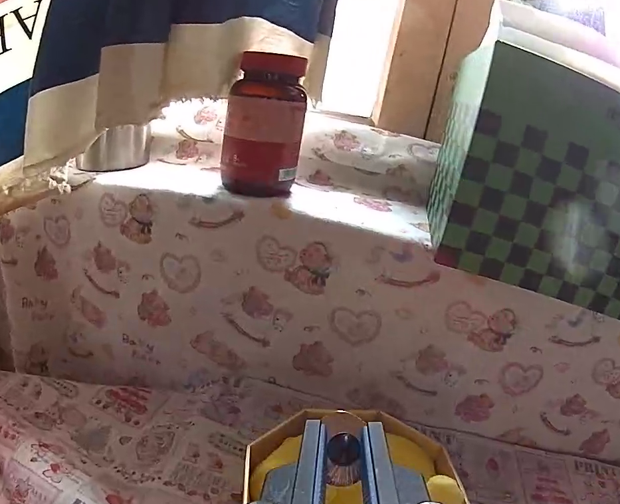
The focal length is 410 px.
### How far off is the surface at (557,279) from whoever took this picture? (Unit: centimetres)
From the lens, the surface at (557,279) is about 21.2 cm away.

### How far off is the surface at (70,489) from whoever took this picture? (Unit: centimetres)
From the lens, the surface at (70,489) is about 18.2 cm away.

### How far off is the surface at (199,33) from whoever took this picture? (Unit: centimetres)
From the lens, the surface at (199,33) is about 21.2 cm away.

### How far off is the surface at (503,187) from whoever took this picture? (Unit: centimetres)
From the lens, the surface at (503,187) is about 20.1 cm away.

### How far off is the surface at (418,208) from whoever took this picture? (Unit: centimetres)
From the lens, the surface at (418,208) is about 33.1 cm away.

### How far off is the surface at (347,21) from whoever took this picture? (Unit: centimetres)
From the lens, the surface at (347,21) is about 38.9 cm away.

